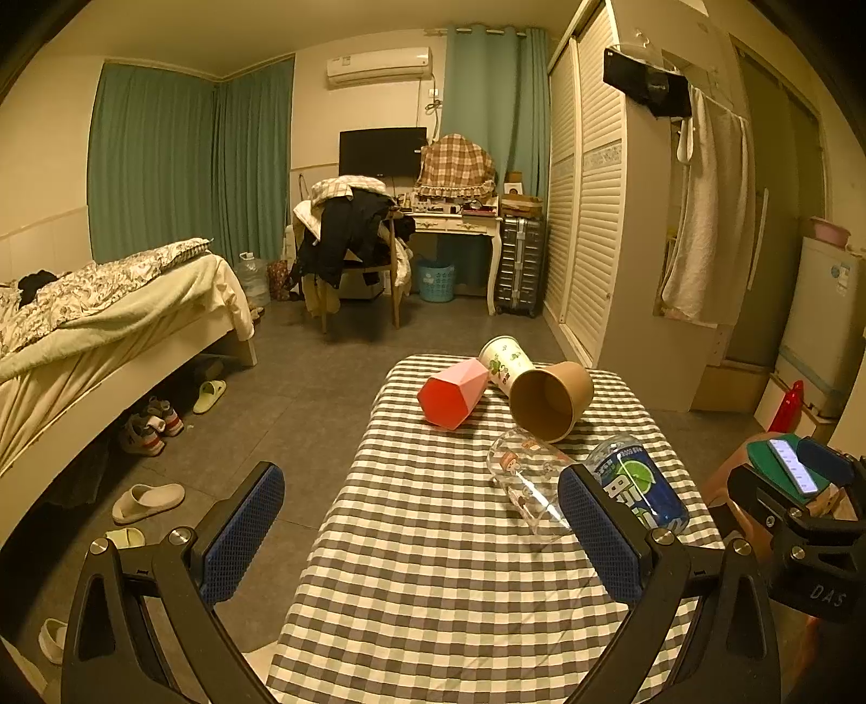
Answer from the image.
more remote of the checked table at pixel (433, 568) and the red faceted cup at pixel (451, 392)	The red faceted cup.
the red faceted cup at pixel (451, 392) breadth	6.1 centimetres.
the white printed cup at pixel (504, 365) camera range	44.0 centimetres.
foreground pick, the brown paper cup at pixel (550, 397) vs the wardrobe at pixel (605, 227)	The brown paper cup.
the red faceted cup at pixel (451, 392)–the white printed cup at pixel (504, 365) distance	10.7 centimetres.
